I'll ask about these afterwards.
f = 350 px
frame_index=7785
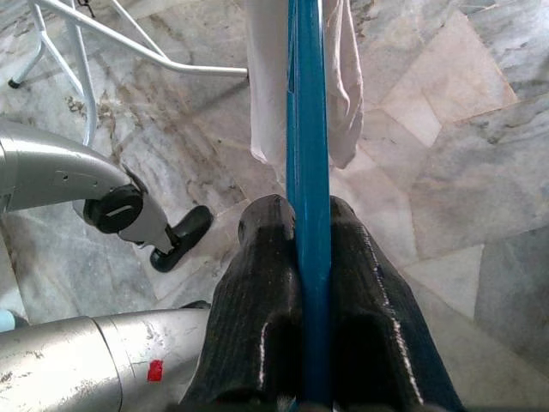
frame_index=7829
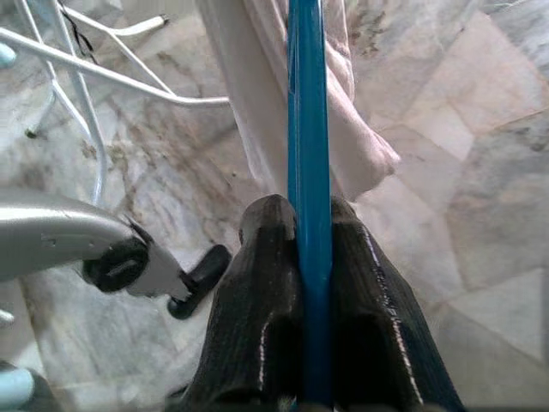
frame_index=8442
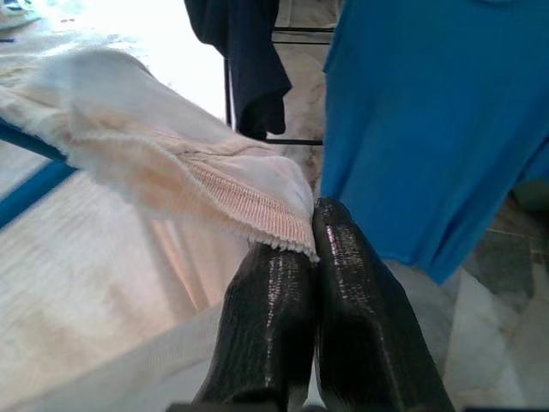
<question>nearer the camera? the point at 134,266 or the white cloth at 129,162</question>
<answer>The white cloth at 129,162.</answer>
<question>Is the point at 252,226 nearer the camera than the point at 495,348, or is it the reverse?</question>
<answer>The point at 252,226.</answer>
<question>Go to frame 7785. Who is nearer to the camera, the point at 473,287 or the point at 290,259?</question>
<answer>The point at 290,259.</answer>
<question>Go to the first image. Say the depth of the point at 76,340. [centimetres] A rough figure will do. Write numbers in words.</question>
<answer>Twenty-six centimetres.</answer>
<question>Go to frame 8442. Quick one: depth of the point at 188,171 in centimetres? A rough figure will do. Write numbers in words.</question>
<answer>Eight centimetres.</answer>
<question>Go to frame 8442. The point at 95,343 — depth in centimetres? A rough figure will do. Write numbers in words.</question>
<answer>Seventy-eight centimetres.</answer>
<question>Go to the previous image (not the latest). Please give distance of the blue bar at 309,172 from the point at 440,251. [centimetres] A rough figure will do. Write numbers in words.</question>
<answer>Seventy-seven centimetres.</answer>
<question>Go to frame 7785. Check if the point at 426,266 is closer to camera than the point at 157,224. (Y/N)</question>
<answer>N.</answer>
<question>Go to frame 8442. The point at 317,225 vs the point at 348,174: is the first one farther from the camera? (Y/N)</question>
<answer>N.</answer>
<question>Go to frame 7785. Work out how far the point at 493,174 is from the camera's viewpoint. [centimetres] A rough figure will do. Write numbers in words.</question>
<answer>Eighty-four centimetres.</answer>
